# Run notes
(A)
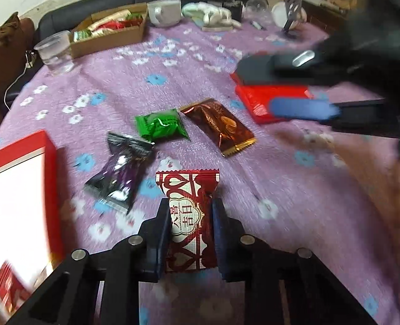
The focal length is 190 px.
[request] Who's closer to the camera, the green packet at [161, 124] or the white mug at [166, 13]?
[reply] the green packet
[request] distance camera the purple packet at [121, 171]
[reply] 13.9 centimetres
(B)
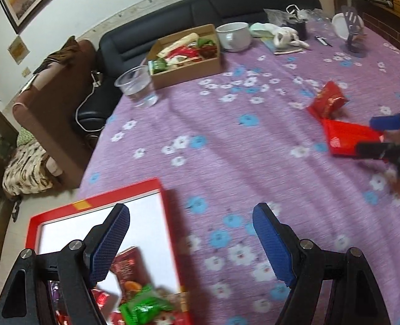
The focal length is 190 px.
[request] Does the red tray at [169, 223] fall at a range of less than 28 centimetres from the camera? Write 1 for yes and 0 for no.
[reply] 1
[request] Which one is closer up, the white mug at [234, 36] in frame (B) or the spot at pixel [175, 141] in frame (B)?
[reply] the spot at pixel [175, 141] in frame (B)
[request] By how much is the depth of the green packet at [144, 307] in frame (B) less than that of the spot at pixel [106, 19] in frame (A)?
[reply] 26.1 centimetres
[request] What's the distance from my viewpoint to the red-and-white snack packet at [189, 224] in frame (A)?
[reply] 10.1 centimetres
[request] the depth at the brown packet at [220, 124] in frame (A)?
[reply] 17.2 centimetres
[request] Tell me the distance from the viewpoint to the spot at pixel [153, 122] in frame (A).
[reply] 16.4 centimetres
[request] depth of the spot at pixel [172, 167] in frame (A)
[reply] 15.9 centimetres
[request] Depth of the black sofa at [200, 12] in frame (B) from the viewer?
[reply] 103.1 centimetres
